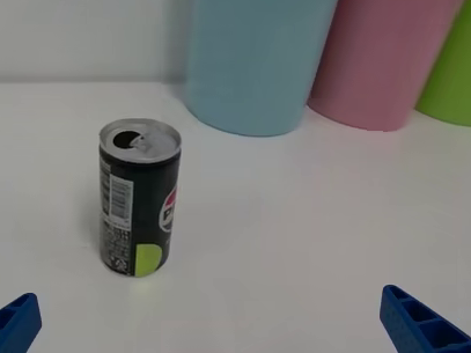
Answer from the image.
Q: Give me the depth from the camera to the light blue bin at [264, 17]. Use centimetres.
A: The light blue bin at [264, 17] sits about 44.3 cm away.
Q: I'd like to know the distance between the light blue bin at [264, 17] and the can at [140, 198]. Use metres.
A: It comes to 0.248 m.
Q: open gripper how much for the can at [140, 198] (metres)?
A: It's about 0.050 m across.
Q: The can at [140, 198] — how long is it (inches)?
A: My estimate is 4.4 in.
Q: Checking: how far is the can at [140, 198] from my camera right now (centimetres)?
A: The can at [140, 198] sits about 28.7 cm away.
